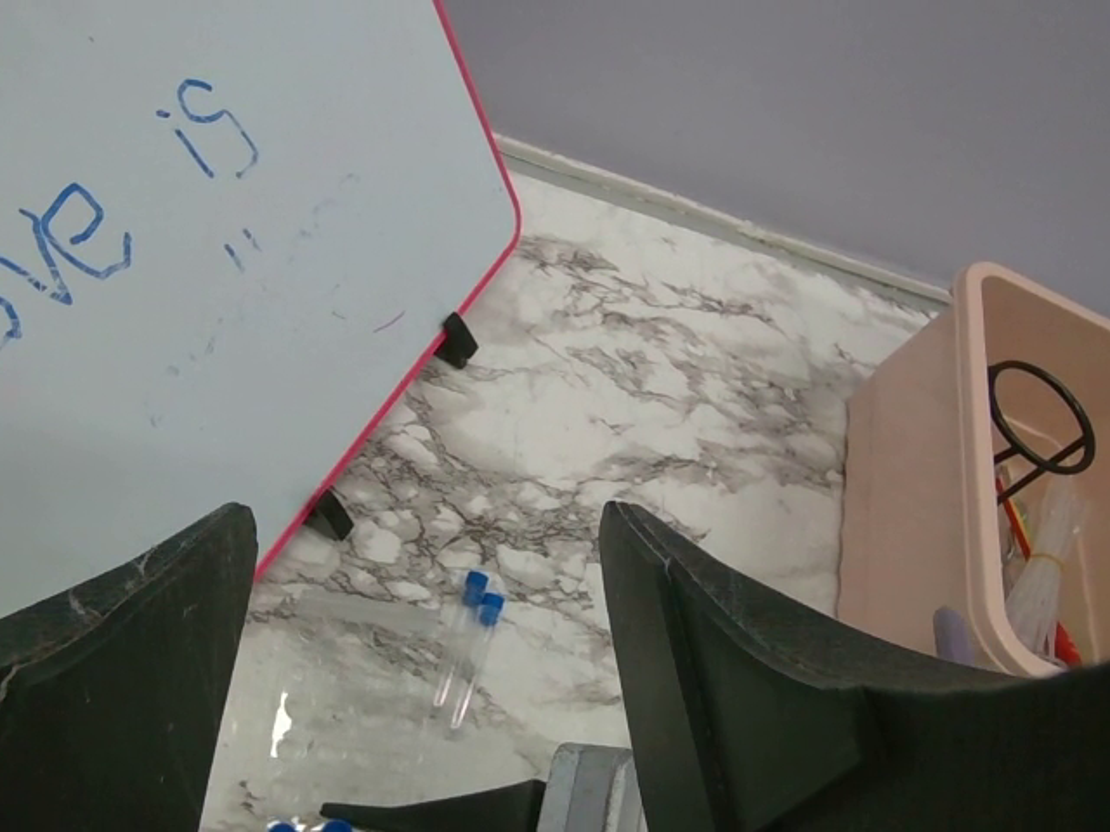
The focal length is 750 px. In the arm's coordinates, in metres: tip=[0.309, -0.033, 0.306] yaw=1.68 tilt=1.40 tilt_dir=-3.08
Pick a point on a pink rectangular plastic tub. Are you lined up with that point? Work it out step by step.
Pink rectangular plastic tub: pixel (918, 536)
Where the gripper would land if lowered vertically: (298, 726)
Error right in the picture ≈ 0.350 m
Error up in the picture ≈ 0.108 m
Picture right, in the arm's axes = (cos(yaw), sin(yaw)) = (cos(1.68), sin(1.68)) = (-0.109, 0.994)
Picture up, in the arm's axes = (-sin(yaw), cos(yaw)) = (-0.994, -0.109)
Move = error right × picture right + error up × picture up = 0.350 × (-0.109, 0.994) + 0.108 × (-0.994, -0.109) = (-0.146, 0.336) m
New position = tip + move = (0.309, -0.033) + (-0.146, 0.336) = (0.163, 0.303) m
Distance to move = √((-0.146)² + 0.336²) = 0.366 m
Lined up (within 0.02 m)? 0.366 ≥ 0.02, so no
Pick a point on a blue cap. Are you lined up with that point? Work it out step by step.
Blue cap: pixel (489, 614)
Where the gripper would land if lowered vertically: (298, 726)
Error right in the picture ≈ 0.104 m
Error up in the picture ≈ 0.065 m
Picture right, in the arm's axes = (cos(yaw), sin(yaw)) = (cos(1.68), sin(1.68)) = (-0.109, 0.994)
Picture up, in the arm's axes = (-sin(yaw), cos(yaw)) = (-0.994, -0.109)
Move = error right × picture right + error up × picture up = 0.104 × (-0.109, 0.994) + 0.065 × (-0.994, -0.109) = (-0.076, 0.096) m
New position = tip + move = (0.309, -0.033) + (-0.076, 0.096) = (0.233, 0.063) m
Distance to move = √((-0.076)² + 0.096²) = 0.122 m
Lined up (within 0.02 m)? 0.122 ≥ 0.02, so no
